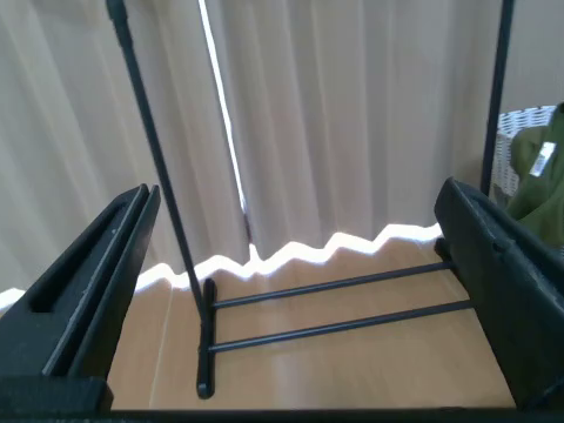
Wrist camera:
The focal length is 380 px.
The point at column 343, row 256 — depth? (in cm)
approximately 125.7 cm
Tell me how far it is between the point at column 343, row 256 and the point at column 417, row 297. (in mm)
approximately 271 mm
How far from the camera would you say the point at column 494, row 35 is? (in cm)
approximately 99.6 cm
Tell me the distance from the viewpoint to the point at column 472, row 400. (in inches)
approximately 32.1 in
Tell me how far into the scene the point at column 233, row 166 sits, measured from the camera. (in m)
approximately 1.106 m
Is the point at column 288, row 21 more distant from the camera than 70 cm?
yes
